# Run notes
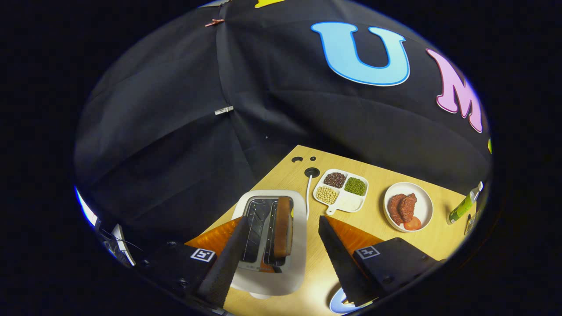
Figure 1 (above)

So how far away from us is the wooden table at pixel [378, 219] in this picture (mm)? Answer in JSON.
{"value_mm": 307}
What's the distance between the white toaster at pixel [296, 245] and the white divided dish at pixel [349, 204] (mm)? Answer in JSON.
{"value_mm": 255}
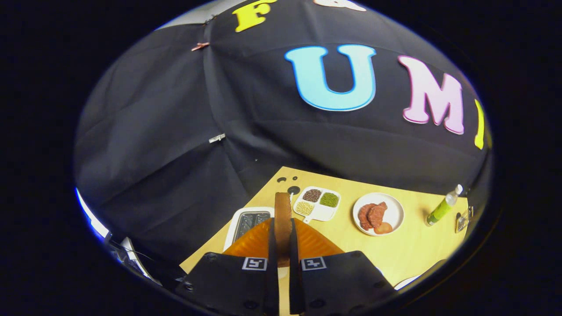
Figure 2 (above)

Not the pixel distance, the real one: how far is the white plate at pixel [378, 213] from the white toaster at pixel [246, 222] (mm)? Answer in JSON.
{"value_mm": 423}
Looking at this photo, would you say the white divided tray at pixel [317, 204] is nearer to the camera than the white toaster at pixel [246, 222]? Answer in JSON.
{"value": false}
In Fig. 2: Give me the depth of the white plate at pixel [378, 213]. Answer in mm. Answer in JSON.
{"value_mm": 391}
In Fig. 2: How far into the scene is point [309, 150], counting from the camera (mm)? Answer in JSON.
{"value_mm": 681}
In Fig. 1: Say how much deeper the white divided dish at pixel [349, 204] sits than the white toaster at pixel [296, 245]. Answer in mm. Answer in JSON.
{"value_mm": 196}
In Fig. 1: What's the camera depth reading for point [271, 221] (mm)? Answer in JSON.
{"value_mm": 210}
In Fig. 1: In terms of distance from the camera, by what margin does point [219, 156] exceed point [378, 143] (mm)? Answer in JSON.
{"value_mm": 267}
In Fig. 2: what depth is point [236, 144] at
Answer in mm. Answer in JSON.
{"value_mm": 854}
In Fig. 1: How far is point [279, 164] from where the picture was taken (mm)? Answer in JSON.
{"value_mm": 563}
